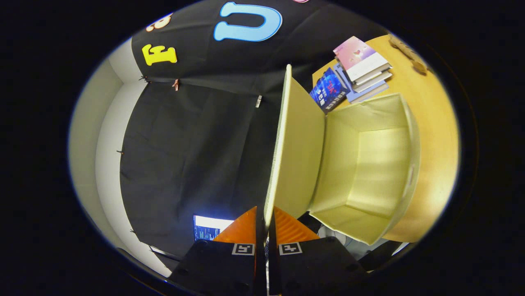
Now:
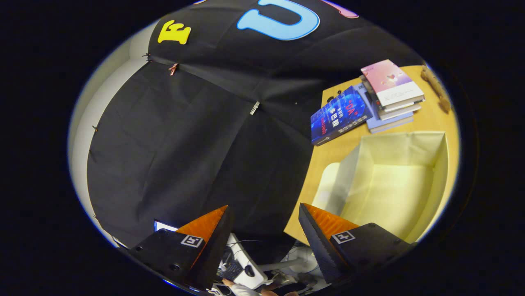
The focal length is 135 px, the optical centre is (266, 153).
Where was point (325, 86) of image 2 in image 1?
[313, 70]
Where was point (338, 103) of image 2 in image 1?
[322, 84]
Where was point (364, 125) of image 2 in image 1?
[346, 99]
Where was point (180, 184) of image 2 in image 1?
[211, 178]
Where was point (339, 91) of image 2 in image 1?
[324, 72]
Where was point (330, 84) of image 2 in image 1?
[317, 67]
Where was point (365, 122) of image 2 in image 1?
[345, 97]
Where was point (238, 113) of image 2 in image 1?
[246, 108]
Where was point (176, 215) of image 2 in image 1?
[212, 206]
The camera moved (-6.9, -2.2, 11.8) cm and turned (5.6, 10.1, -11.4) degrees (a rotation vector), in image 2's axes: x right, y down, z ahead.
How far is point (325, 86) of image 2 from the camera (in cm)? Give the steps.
In image 1: (313, 70)
Lens distortion: too large to triangulate
Depth by eye ≈ 65.6 cm
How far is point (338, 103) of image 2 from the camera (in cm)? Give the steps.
In image 1: (322, 84)
Lens distortion: too large to triangulate
Depth by eye ≈ 45.9 cm
